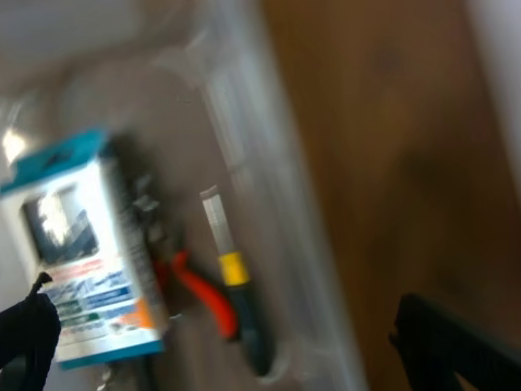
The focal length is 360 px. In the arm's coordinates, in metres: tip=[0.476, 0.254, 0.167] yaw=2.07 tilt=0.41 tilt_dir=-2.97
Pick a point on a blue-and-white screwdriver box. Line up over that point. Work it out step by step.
Blue-and-white screwdriver box: at (75, 229)
Spot straight below the gripper: (192, 230)
Gap right in the picture ≈ -0.073 m
Gap up in the picture ≈ 0.009 m
Picture right, in the arm's axes = (cos(yaw), sin(yaw)) = (cos(2.07), sin(2.07)) = (-0.479, 0.878)
Picture up, in the arm's axes = (-sin(yaw), cos(yaw)) = (-0.878, -0.479)
Move = gap right × picture right + gap up × picture up = -0.073 × (-0.479, 0.878) + 0.009 × (-0.878, -0.479) = (0.027, -0.068) m
Target = tip + move = (0.476, 0.254) + (0.027, -0.068) = (0.503, 0.186) m
Length of the move = √(0.027² + (-0.068)²) = 0.073 m
Lined up before moving (within 0.02 m)? 0.073 ≥ 0.02, so no
